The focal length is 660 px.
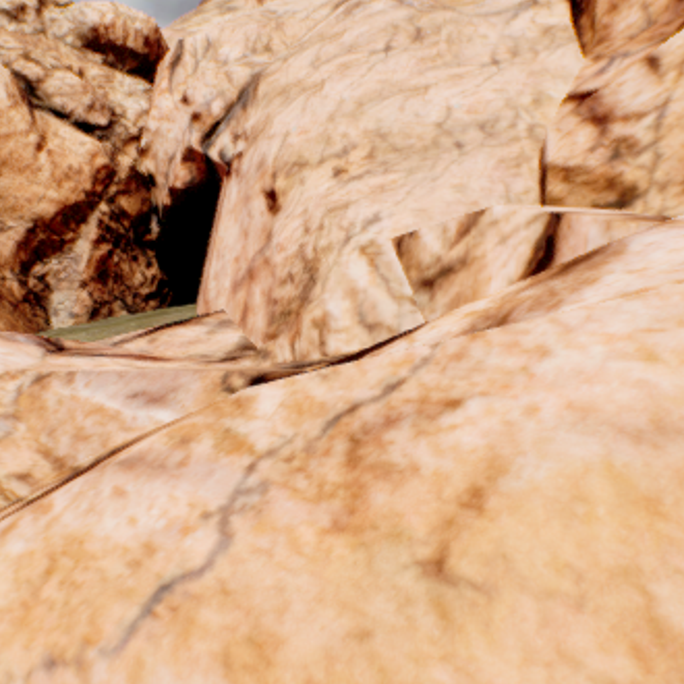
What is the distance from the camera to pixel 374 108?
12895 millimetres

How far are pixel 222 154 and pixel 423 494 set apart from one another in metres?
13.6

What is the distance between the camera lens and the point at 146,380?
9.16 metres

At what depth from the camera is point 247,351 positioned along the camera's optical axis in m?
11.3

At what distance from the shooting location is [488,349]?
5.39 meters

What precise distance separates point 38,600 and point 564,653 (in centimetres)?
385

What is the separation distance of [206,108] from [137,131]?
526 centimetres

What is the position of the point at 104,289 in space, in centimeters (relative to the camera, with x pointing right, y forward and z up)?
(-755, 2043, 168)

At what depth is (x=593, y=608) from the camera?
12.0 feet

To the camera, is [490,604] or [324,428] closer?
[490,604]

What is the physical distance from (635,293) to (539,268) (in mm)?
2435

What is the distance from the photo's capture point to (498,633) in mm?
3687

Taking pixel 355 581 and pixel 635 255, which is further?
pixel 635 255

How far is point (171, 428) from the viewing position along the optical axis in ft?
22.4

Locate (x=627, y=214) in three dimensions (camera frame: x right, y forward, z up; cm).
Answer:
(336, 823, 152)

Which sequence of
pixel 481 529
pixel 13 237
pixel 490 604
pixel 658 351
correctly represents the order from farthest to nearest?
pixel 13 237 → pixel 658 351 → pixel 481 529 → pixel 490 604

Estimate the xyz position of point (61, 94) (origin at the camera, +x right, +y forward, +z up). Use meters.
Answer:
(-8.59, 19.60, 7.55)

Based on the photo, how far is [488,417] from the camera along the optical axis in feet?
15.8

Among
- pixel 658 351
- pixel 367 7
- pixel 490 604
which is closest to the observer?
pixel 490 604

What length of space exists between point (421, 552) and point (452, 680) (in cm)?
79

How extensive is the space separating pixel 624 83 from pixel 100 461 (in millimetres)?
8657

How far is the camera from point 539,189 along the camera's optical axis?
10.5 metres

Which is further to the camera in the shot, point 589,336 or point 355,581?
point 589,336
